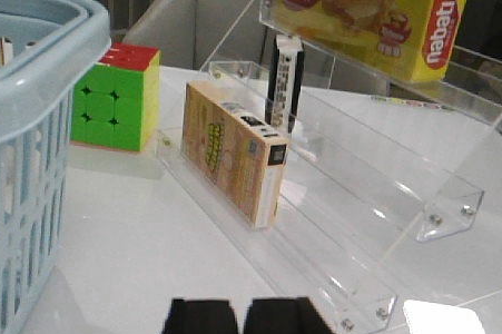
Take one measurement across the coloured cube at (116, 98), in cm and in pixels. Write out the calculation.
Physical size ≈ 11.7 cm
Edges: (112, 147), (121, 43)
Apparent size = √((121 - 112)² + (147 - 43)²) = 104 px
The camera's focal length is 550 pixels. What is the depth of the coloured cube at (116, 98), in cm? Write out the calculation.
Distance = focal length · physical size / apparent size = 550 · 11.7 / 104 = 61.9 cm
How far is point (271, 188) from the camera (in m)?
0.464
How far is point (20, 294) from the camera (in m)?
0.322
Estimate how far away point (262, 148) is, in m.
0.445
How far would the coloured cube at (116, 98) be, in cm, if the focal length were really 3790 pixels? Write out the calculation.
Distance = focal length · physical size / apparent size = 3790 · 11.7 / 104 = 426.4 cm
